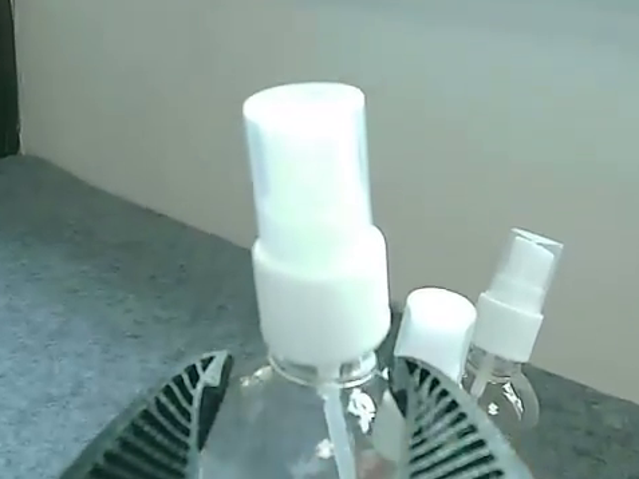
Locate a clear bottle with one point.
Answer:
(290, 474)

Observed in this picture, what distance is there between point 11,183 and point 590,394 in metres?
0.522

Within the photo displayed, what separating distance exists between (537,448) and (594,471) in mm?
29

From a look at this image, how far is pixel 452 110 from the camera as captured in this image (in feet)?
1.264

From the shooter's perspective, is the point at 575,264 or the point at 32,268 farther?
the point at 32,268

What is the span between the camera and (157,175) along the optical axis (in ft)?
1.819

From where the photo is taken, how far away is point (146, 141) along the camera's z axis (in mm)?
551

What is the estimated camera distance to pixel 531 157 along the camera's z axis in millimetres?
365

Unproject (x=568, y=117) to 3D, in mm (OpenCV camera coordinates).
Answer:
(144, -71, 347)

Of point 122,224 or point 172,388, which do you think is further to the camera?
point 122,224

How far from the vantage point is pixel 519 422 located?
20.4 centimetres

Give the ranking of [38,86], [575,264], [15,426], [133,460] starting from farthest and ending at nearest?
1. [38,86]
2. [575,264]
3. [15,426]
4. [133,460]

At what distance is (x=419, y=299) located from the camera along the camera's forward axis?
5.80 inches

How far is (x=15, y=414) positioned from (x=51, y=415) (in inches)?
0.66

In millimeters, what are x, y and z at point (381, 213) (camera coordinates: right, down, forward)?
(44, -19, 434)

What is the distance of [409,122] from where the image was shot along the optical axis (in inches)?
15.89

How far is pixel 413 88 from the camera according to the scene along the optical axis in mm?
396

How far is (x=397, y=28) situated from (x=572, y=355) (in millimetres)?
238
